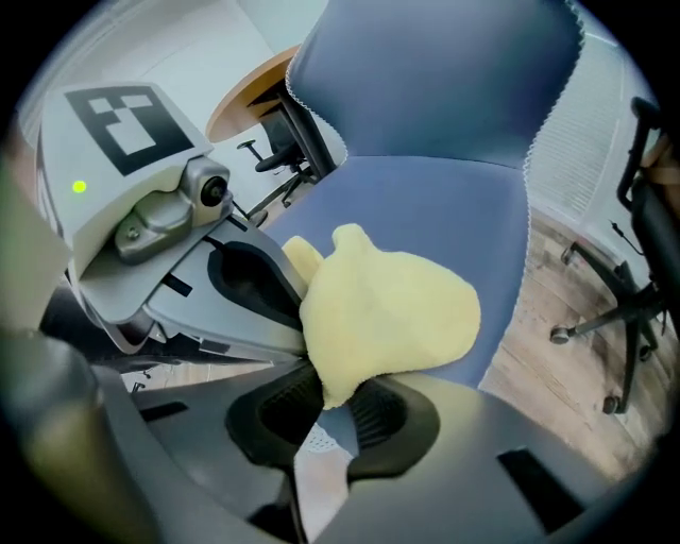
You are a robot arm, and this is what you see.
Operator: Check: the seat near <436, 191> nearer than 0.076 metres to camera?
(a) Yes
(b) No
Robot: b
Operator: Say the depth of the surface at <327, 247>.
(a) 1.756 metres
(b) 0.845 metres
(c) 0.195 metres
(d) 0.406 metres
Robot: c
Operator: How far into the scene is the surface at <294, 256>, counting from the camera?
(a) 0.232 metres
(b) 0.139 metres
(c) 0.083 metres
Robot: b
Operator: Estimate depth: the surface at <319, 392>.
(a) 0.145 metres
(b) 0.093 metres
Robot: b
Operator: camera distance: the surface at <469, 268> less than the surface at <375, 199>?
(a) Yes
(b) No
Robot: a
Operator: What's the distance from my viewpoint to the surface at <473, 243>?
(a) 0.123 metres
(b) 0.061 metres
Robot: a
Operator: What distance is the surface at <437, 175> from the camera at?
(a) 0.186 metres
(b) 0.117 metres
Robot: a
